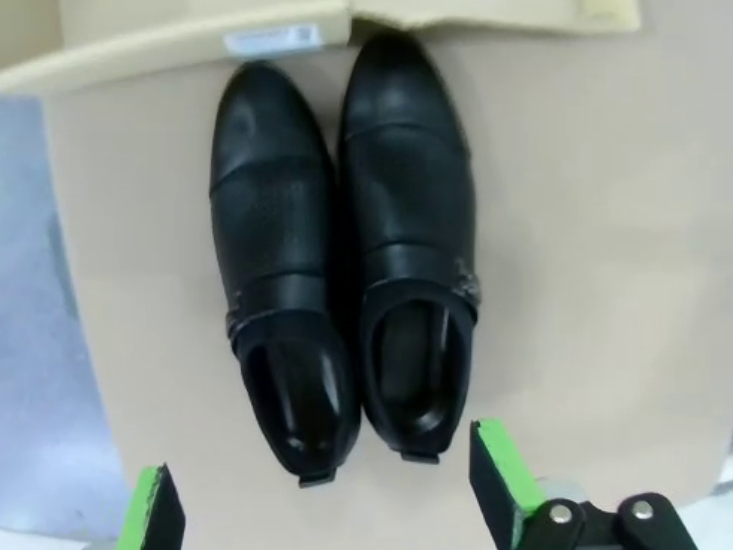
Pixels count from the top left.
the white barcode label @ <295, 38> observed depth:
11.0 inches
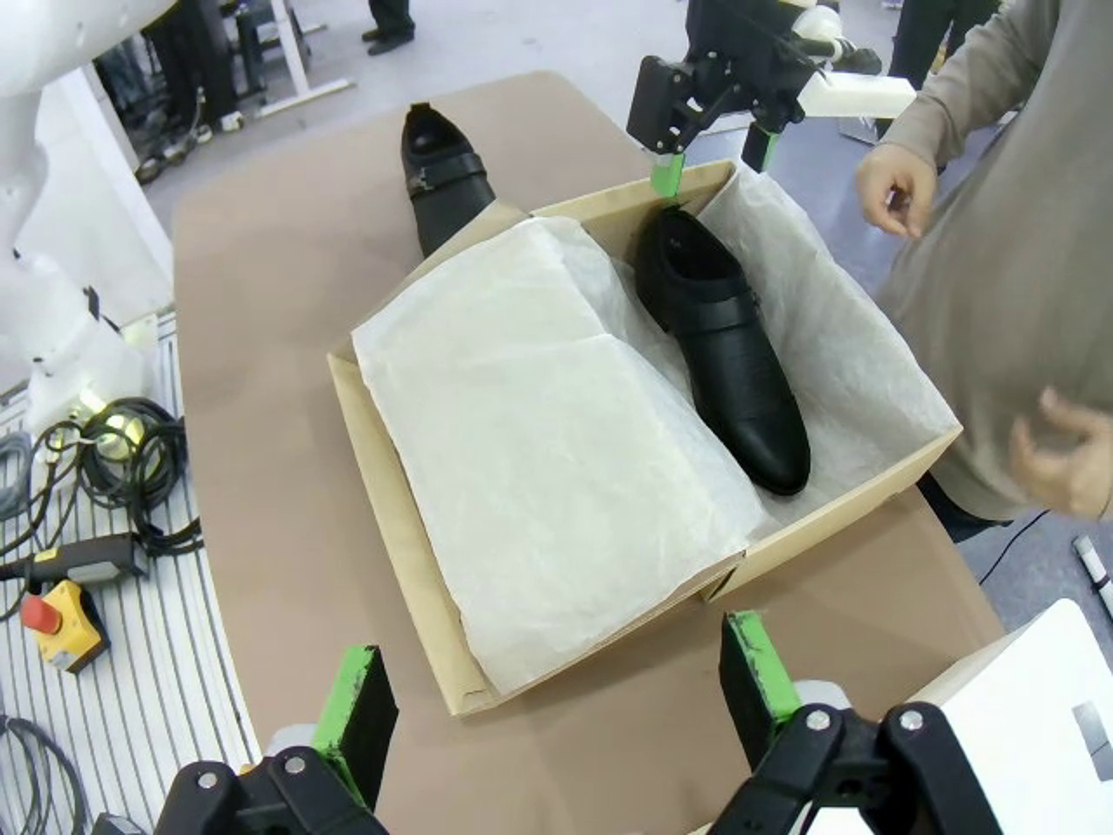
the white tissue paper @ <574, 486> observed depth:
14.5 inches
